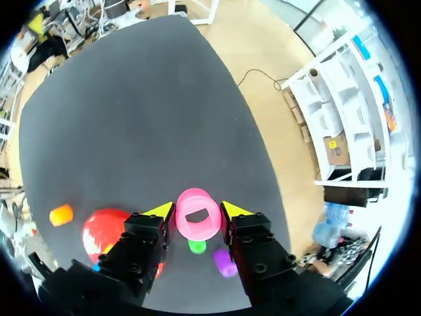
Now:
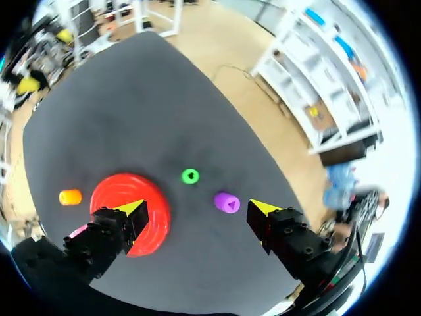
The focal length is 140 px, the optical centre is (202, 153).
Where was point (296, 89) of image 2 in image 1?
[323, 117]
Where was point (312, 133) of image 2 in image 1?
[324, 165]
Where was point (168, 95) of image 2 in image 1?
[186, 120]
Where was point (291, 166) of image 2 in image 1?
[293, 193]
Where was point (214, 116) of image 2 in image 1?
[239, 166]
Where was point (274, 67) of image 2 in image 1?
[307, 86]
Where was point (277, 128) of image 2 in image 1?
[292, 150]
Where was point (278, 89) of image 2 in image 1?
[305, 110]
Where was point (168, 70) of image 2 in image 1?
[194, 80]
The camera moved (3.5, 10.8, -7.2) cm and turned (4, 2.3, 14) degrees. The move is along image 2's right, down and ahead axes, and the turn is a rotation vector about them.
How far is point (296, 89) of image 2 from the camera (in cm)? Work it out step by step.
In image 1: (323, 117)
Lens distortion: too large to triangulate
Estimated depth ≈ 96.8 cm
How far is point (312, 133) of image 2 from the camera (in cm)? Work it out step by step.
In image 1: (324, 165)
Lens distortion: too large to triangulate
Estimated depth ≈ 113.9 cm
